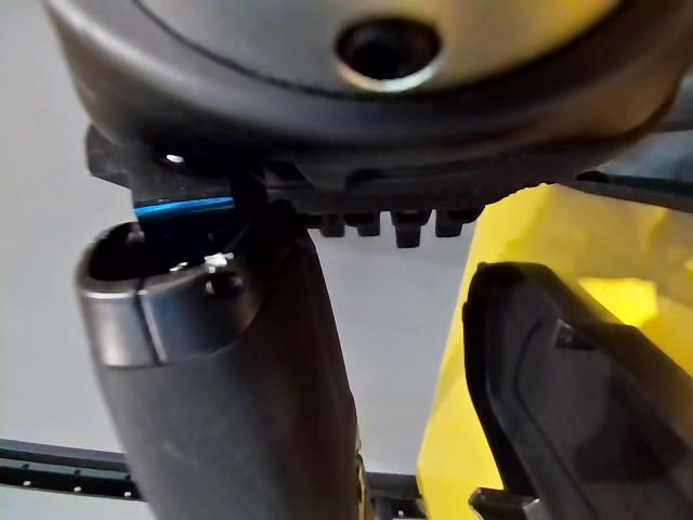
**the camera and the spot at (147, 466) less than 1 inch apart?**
nope

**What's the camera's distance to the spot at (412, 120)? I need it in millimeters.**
53

